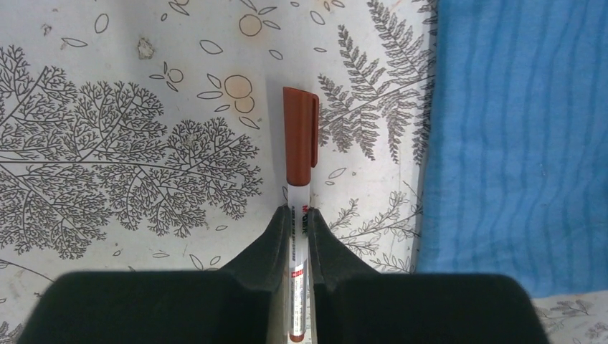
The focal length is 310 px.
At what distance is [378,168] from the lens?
5.99 inches

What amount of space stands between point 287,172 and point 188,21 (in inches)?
2.81

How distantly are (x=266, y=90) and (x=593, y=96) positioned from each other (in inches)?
6.09

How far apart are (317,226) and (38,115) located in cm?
11.6

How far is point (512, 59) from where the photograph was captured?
0.133 meters

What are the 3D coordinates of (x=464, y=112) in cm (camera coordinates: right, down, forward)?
(7.1, -2.8, 13.7)

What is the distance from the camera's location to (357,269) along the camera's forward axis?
3.04 inches

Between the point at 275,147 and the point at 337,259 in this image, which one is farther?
the point at 275,147

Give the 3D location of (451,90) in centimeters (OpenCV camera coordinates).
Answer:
(6.3, -3.7, 13.3)

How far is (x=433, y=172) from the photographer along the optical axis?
0.488 ft

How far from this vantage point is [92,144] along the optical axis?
0.125 metres

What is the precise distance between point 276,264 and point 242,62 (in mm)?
83

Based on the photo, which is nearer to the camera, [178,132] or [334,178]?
[178,132]

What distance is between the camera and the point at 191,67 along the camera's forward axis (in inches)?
4.77

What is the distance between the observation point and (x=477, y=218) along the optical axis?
15.7cm

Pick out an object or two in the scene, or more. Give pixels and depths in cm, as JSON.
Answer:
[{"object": "red-brown capped marker", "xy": [300, 136], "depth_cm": 13.0}]

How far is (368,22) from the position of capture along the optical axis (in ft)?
0.413

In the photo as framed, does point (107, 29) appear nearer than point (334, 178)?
Yes
